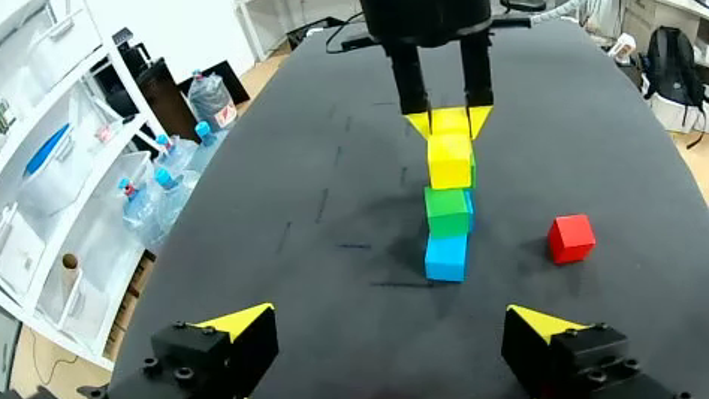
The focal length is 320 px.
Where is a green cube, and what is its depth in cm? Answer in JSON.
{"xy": [449, 206], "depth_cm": 22.7}
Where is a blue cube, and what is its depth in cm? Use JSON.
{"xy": [444, 262], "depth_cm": 23.2}
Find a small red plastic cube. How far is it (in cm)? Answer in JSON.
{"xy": [572, 239], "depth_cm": 22.2}
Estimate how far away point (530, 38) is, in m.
0.545
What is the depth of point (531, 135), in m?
0.351
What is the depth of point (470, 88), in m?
0.223
